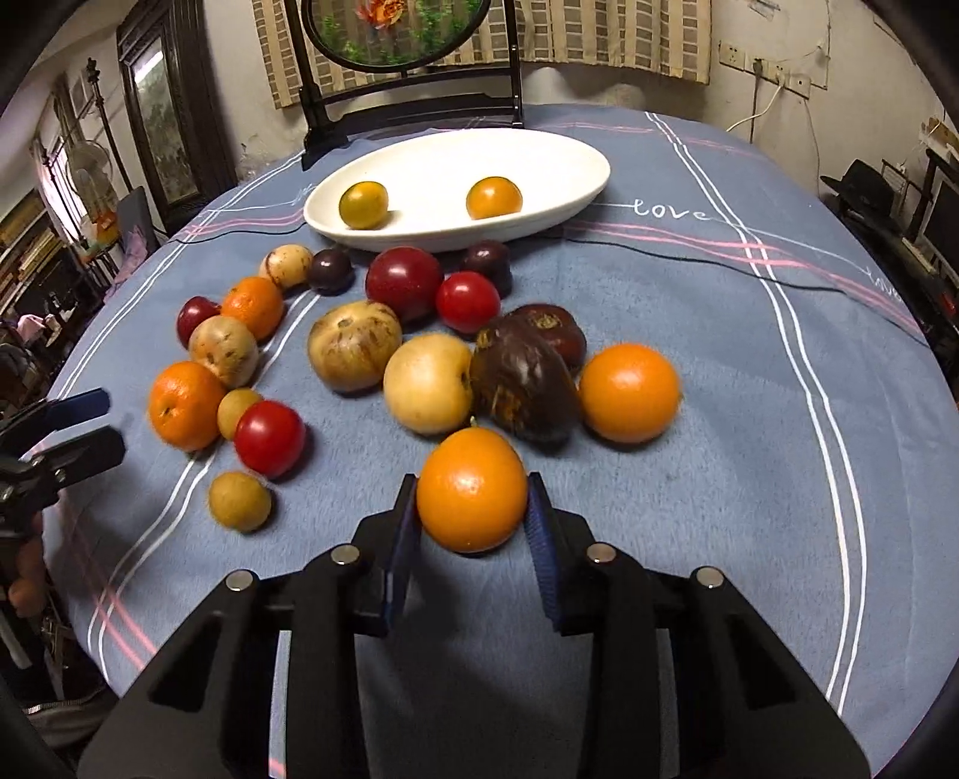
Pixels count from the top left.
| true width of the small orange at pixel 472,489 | 0.032 m |
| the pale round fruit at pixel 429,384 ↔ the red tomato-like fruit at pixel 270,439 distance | 0.068 m |
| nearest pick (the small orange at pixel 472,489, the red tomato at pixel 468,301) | the small orange |
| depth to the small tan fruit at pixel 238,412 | 0.144 m |
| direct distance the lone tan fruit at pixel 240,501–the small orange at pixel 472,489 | 0.091 m |
